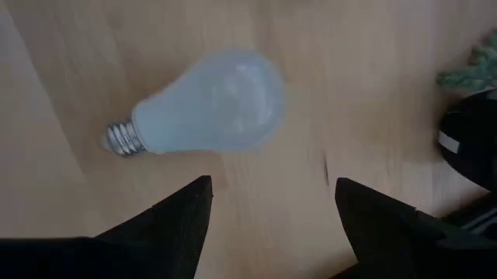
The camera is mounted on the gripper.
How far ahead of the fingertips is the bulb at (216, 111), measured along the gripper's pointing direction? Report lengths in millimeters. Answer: I'd say 25 millimeters.
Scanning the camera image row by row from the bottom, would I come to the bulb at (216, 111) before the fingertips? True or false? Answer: False.
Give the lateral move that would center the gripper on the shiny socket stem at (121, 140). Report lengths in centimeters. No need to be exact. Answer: Roughly 8 centimeters left for the shiny socket stem at (121, 140).
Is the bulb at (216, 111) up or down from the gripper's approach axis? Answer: To aim directly at the bulb at (216, 111), the end effector must shift, in its own frame, up.
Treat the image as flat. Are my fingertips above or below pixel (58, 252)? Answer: The fingertips appear above pixel (58, 252) in the image.
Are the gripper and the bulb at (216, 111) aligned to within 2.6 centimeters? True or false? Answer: False
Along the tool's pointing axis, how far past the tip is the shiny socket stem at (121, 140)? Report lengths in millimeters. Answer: Close to 32 millimeters.
